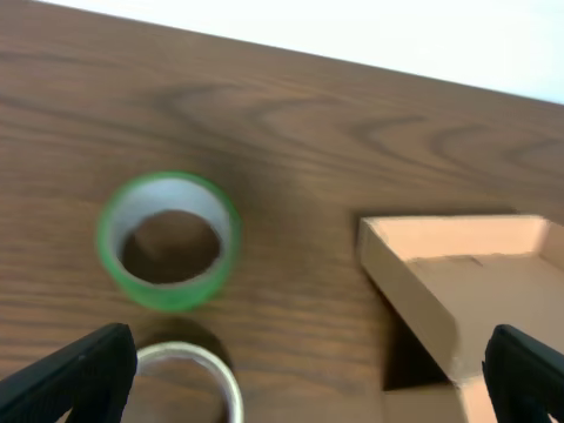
(1) Wider than 160 millimetres? I mean the tape roll at (165, 192).
Solution: Nope.
(2) distance camera the tape roll at (165, 192)
A rough figure will do. Write numbers in words.
Solution: Two hundred eighty-five millimetres.
